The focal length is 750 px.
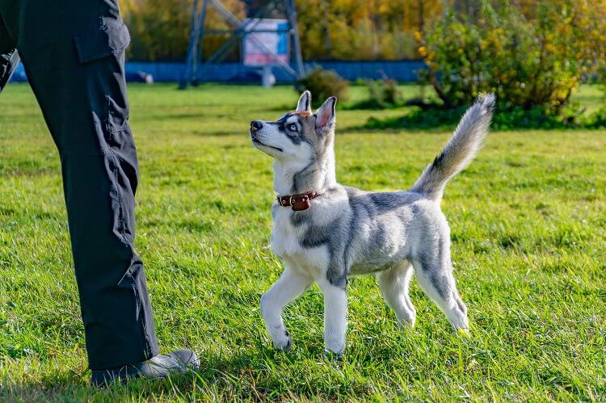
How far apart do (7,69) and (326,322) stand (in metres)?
1.76

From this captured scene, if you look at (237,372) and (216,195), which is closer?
(237,372)

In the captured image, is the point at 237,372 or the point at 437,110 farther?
the point at 437,110

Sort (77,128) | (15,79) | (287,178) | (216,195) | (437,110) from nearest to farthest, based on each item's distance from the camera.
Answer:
1. (77,128)
2. (287,178)
3. (216,195)
4. (437,110)
5. (15,79)

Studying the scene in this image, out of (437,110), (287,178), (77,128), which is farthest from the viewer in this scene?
(437,110)

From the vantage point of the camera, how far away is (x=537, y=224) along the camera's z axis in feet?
18.6

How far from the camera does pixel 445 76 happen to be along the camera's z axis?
14.6m

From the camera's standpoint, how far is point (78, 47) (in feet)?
8.68

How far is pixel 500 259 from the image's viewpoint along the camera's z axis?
4742 millimetres

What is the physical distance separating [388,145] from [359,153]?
99 cm

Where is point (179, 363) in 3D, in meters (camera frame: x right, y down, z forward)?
(-0.50, 0.65, 3.03)

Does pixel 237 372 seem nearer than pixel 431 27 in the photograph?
Yes

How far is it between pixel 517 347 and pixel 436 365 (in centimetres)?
47

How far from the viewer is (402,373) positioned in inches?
118

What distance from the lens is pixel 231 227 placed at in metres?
5.74

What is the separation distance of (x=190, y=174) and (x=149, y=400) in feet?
19.3

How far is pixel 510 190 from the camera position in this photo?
7.35 m

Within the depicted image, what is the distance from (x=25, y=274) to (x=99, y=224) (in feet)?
6.17

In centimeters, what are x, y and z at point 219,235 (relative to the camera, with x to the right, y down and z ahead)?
(-61, 25, 549)

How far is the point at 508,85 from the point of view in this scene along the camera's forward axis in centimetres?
1409

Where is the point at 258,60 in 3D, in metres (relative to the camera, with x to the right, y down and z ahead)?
(-2.51, -8.01, 42.78)

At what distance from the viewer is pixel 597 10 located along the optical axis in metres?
13.9

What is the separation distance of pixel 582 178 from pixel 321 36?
1952 inches
